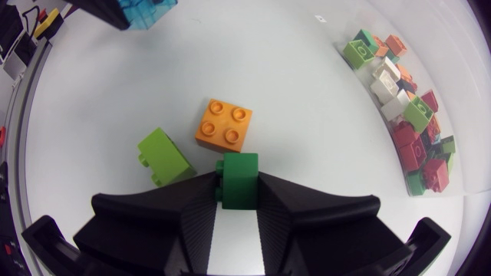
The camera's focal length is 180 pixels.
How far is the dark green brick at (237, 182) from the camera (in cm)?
9.8
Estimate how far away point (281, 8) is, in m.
0.211
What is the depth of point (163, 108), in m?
0.137
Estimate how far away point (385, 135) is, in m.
0.148
